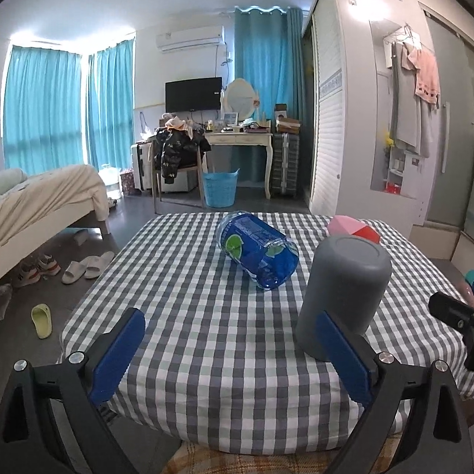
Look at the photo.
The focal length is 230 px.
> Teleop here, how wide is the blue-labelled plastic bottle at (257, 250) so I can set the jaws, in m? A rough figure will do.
0.06
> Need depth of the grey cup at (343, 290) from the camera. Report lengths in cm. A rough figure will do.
14
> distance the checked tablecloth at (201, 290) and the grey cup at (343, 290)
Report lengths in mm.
175
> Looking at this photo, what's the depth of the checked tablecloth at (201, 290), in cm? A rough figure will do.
27
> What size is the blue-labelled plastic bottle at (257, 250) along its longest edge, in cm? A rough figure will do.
12
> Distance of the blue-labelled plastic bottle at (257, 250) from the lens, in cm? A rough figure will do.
25
